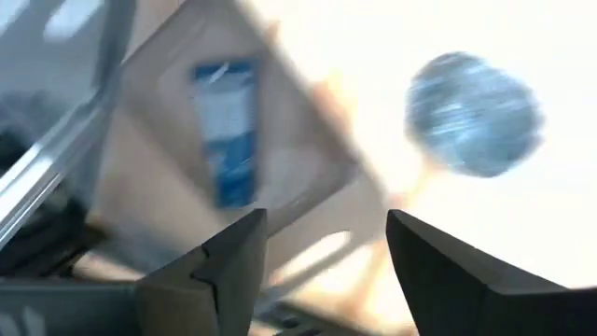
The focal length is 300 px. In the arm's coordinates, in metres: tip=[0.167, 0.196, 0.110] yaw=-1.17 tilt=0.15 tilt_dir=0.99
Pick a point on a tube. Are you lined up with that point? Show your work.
Tube: at (227, 131)
Spot straight below the gripper: (326, 157)
Gap right in the image ~ -0.071 m
Gap up in the image ~ 0.022 m
Image right, in the arm's axes = (cos(yaw), sin(yaw)) = (cos(-1.17), sin(-1.17)) = (0.390, -0.921)
Image up, in the arm's axes = (-sin(yaw), cos(yaw)) = (0.921, 0.390)
Move = gap right * image right + gap up * image up = -0.071 * (0.390, -0.921) + 0.022 * (0.921, 0.390) = (-0.007, 0.074) m
Goal = tip + move = (0.167, 0.196) + (-0.007, 0.074) = (0.160, 0.270) m
Distance to move = sqrt((-0.007)**2 + 0.074**2) = 0.074 m
Lined up (within 0.02 m)? 0.074 >= 0.02, so no
